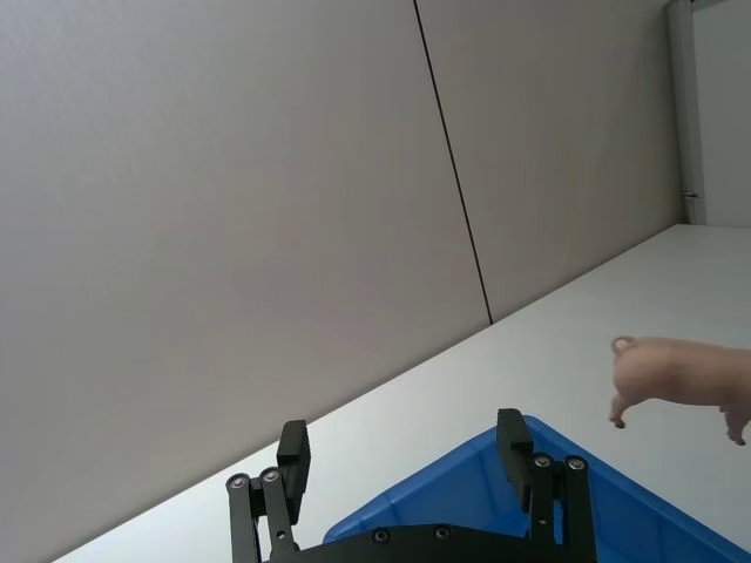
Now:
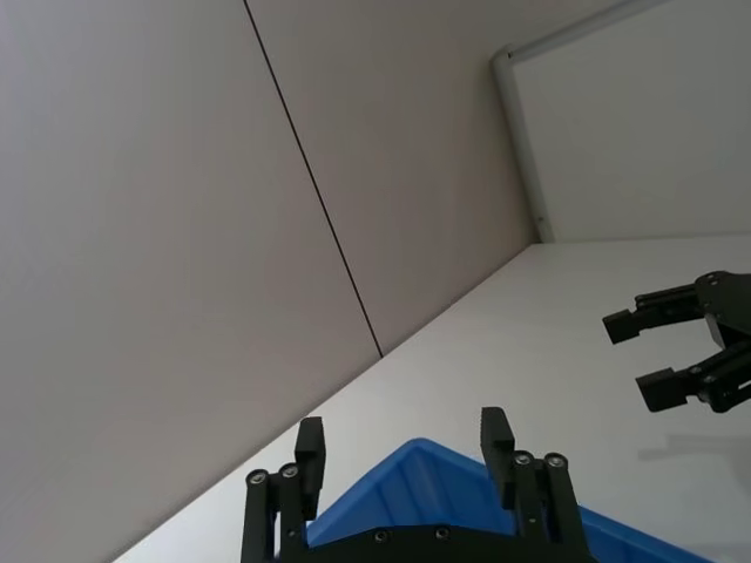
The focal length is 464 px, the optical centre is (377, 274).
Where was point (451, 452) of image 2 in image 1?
[559, 436]
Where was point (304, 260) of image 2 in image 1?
[427, 219]
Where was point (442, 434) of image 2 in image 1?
[548, 413]
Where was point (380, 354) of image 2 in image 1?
[490, 321]
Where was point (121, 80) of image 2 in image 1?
[275, 30]
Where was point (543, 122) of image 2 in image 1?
[719, 83]
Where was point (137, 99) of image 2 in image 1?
[288, 49]
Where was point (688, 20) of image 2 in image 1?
out of view
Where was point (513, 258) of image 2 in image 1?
[651, 237]
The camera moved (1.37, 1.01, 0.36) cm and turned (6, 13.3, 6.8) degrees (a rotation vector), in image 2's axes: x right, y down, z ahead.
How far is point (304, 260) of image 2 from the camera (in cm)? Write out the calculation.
In image 1: (427, 219)
Lens distortion: small
Without the rotation = (427, 219) rotated by (-6, -13.3, -6.8) degrees = (315, 269)
Parallax in x = 315 - 304 = 11 px
Pixels from centre = 315 - 377 = -62 px
Depth = (focal length * move right - pixels from centre * move ahead) / parallax = (464 * 1.37 - (-62) * 0.36) / 11 = (635.68 - (-22.32)) / 11 = 658 / 11 = 59.8 cm
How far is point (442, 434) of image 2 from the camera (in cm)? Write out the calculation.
In image 1: (548, 413)
Lens distortion: small
Without the rotation = (548, 413) rotated by (-6, -13.3, -6.8) degrees = (455, 443)
Parallax in x = 455 - 442 = 13 px
Pixels from centre = 455 - 377 = 78 px
Depth = (focal length * move right - pixels from centre * move ahead) / parallax = (464 * 1.37 - 78 * 0.36) / 13 = (635.68 - 28.08) / 13 = 607.6 / 13 = 46.7 cm
